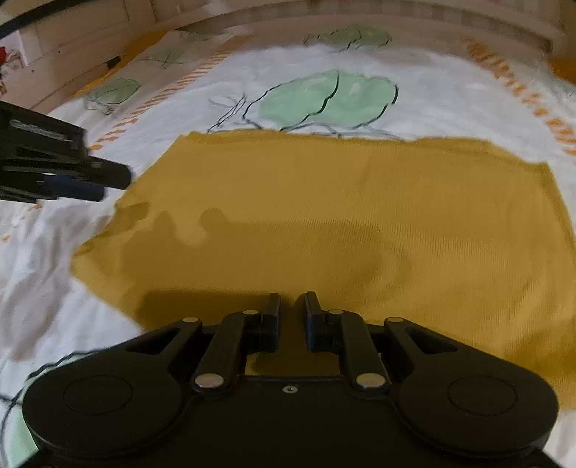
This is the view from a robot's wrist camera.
The camera depth at the spot at (125,311) is 168 mm.
The straight-line distance between the spot at (348,192) and the spot at (219,116) is 310 mm.
Of the two, the spot at (457,266) and the spot at (219,116), the farther is the spot at (219,116).
The range offset of the spot at (404,275) beyond the spot at (244,411) is 105 mm.
The spot at (394,310) lies at roughly 139 mm from the camera.
